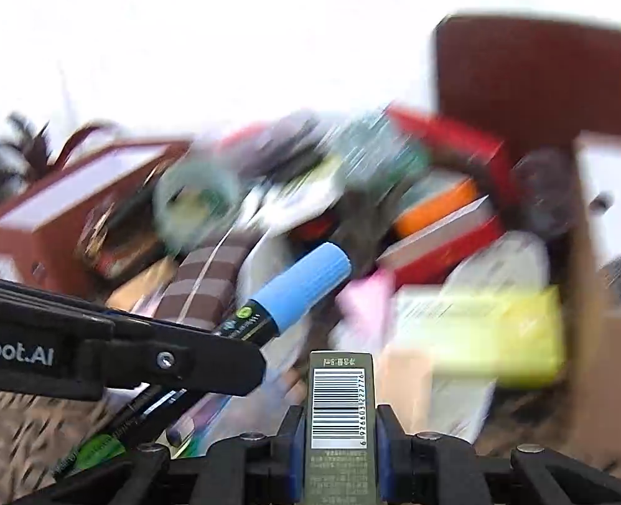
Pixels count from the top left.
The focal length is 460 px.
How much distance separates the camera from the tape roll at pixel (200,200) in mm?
About 521 millimetres

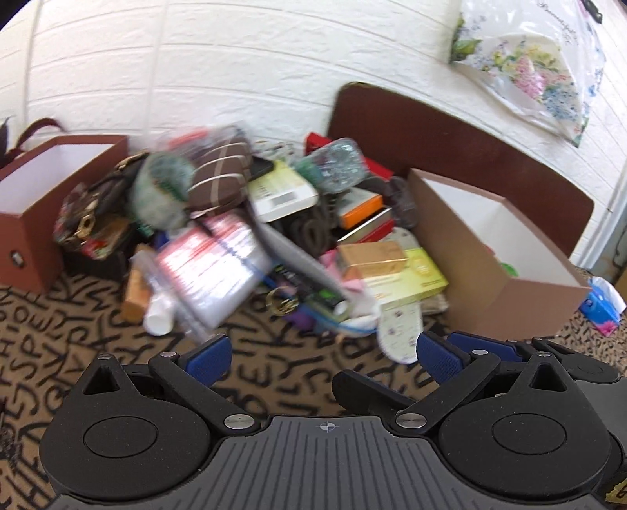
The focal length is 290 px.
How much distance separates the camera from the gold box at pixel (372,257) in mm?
About 321 millimetres

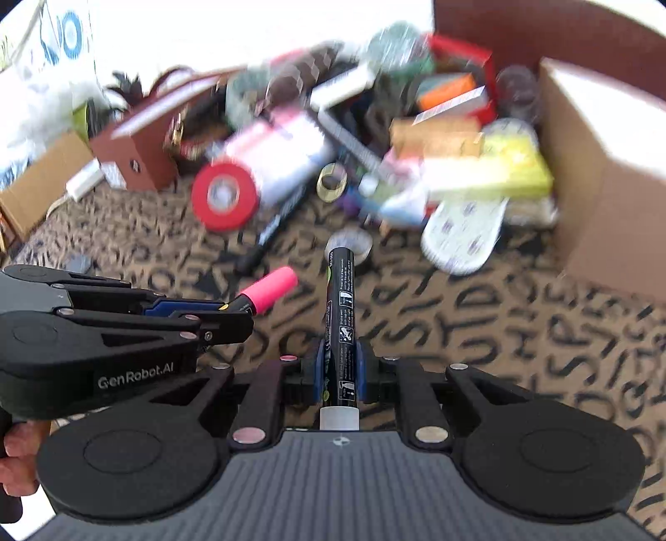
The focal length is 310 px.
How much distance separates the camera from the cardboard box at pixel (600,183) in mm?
About 147 millimetres

